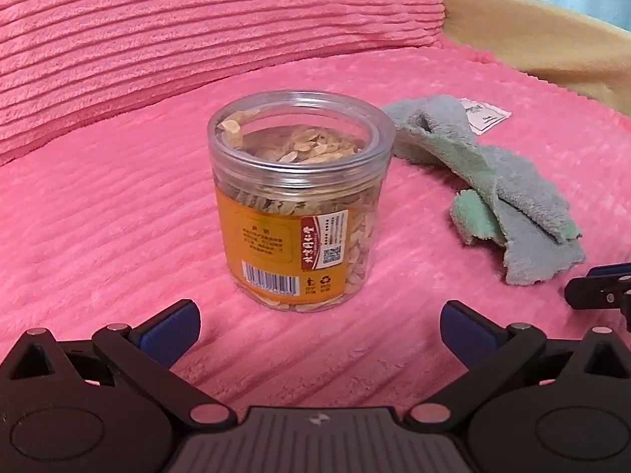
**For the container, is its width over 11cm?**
Nope.

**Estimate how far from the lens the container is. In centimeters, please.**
15.1cm.

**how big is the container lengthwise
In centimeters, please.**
11.5cm.

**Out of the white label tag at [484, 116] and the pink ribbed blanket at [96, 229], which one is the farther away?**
The white label tag.

